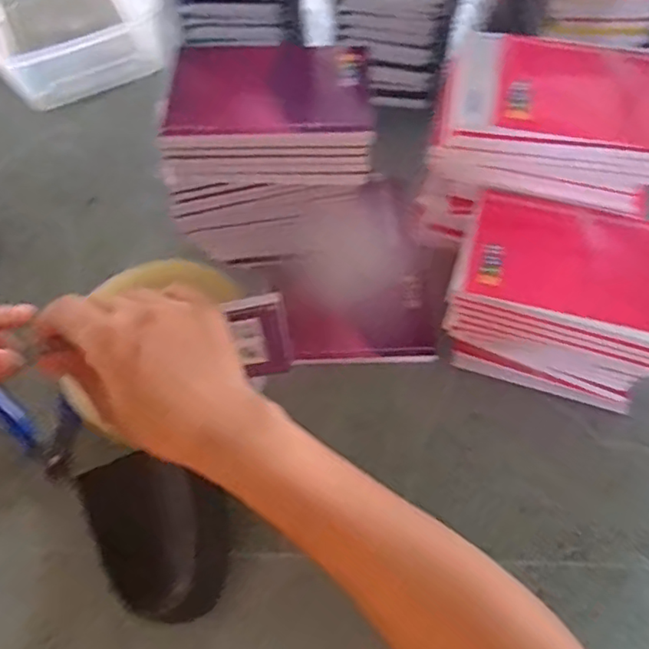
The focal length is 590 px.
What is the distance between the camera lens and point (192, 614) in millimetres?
386

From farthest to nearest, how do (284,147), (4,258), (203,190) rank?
(4,258) > (203,190) > (284,147)

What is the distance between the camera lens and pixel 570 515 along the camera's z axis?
0.402 metres

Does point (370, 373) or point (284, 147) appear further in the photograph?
point (370, 373)

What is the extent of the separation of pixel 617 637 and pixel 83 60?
636 millimetres

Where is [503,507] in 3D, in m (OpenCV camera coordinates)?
(0.126, 0.127, 0.411)

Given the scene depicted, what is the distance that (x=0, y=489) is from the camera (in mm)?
437

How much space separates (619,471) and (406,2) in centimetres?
39.3

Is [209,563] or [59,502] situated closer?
[209,563]

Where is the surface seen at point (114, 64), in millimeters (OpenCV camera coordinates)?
(-203, -256, 585)

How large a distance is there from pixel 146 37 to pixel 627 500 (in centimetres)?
58.3

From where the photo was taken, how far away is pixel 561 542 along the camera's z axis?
39.4cm

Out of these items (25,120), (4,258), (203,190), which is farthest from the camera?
(25,120)

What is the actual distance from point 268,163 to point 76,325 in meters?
0.163

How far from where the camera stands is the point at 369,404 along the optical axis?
1.438 feet

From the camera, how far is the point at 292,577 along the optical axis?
0.396 meters

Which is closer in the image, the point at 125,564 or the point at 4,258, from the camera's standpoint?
the point at 125,564

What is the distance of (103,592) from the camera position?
1.319 ft

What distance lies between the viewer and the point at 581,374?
1.304ft

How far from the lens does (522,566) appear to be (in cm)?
38.9

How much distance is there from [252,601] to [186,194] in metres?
0.271

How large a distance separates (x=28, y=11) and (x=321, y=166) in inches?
19.03

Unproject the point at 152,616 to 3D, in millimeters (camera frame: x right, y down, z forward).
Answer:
(-105, 181, 389)
